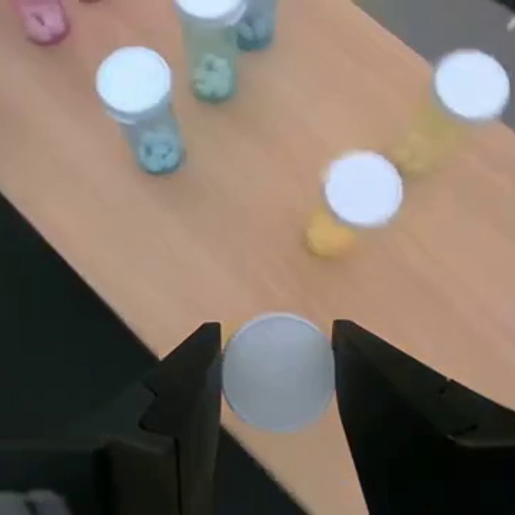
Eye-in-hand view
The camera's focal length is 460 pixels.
Need depth of the white cap at pixel x=471, y=73 from the camera. Measure in cm. Return JSON.
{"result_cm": 16.2}
How much jaw opening does the white cap at pixel x=471, y=73 require? Measure in cm. Return JSON.
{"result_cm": 2.6}
